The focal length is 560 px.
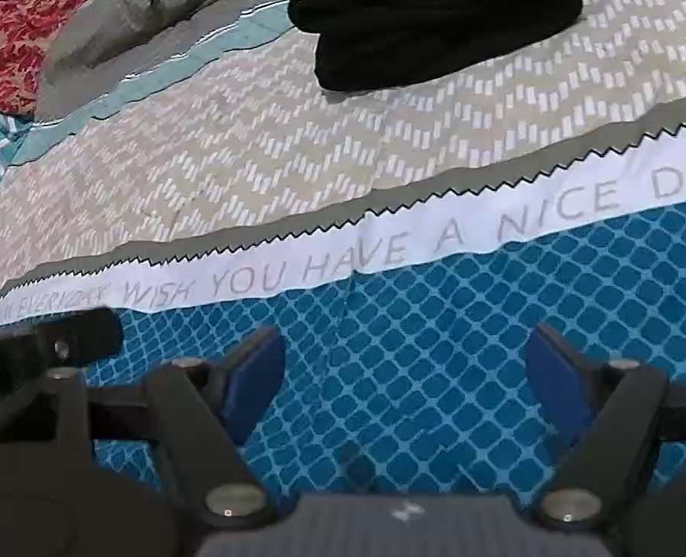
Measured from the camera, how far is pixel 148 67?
2.358 ft

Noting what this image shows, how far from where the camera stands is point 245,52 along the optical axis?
21.91 inches

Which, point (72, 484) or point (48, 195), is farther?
point (48, 195)

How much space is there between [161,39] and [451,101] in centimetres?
60.5

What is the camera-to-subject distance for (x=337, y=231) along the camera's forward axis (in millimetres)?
326

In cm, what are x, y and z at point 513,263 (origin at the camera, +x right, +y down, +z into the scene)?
(7.5, -0.6, 24.5)

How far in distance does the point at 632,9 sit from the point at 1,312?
0.59 meters

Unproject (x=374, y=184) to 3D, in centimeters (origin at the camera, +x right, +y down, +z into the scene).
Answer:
(1.8, -5.5, 33.2)

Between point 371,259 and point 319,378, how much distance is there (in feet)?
0.23

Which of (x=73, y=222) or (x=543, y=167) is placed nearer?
(x=543, y=167)

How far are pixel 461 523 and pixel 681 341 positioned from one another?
0.17 metres

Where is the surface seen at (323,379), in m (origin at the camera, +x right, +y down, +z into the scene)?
(-0.009, 0.046, 0.259)

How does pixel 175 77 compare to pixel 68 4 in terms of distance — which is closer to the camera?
pixel 175 77

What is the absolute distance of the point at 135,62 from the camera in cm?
76.7

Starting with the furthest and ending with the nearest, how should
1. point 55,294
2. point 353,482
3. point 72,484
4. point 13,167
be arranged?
1. point 13,167
2. point 55,294
3. point 353,482
4. point 72,484

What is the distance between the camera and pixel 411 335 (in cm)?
25.1

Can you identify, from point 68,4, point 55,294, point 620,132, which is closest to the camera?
point 620,132

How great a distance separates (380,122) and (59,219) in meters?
0.35

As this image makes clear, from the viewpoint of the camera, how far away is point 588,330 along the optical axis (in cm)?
20.3

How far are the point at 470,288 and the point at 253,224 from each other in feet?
0.57

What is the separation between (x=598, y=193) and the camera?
9.45 inches

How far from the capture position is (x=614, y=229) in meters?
0.23

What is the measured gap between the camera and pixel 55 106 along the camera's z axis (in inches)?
31.86
